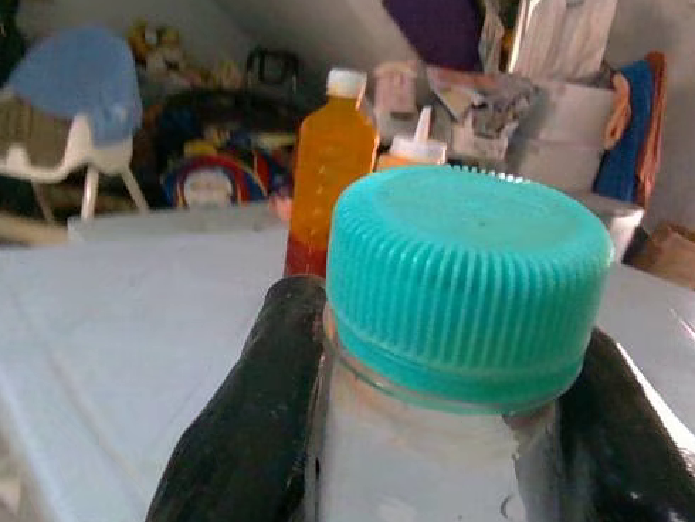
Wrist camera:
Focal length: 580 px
- In image pixels, stepping by dx = x of the juice bottle @ (338, 141) minus x of the cap @ (467, 273) moves you which way, right or left?
- left
- A robot must reject the incorrect claim about distance to the camera. Which does it reject: the cap @ (467, 273) is nearer or the juice bottle @ (338, 141) is nearer?
- the juice bottle is nearer
- Which way would a fan aimed from the juice bottle @ (338, 141) at the cap @ (467, 273) push the air, left or right as seen by the camera?
- right
- If each object's y is its pixel distance from the top edge of the image, which is farther from zero, the juice bottle @ (338, 141) or the cap @ (467, 273)?
- the cap
- Is the sign of range_to(the cap @ (467, 273)) minus range_to(the juice bottle @ (338, 141)) negative or positive?
- negative
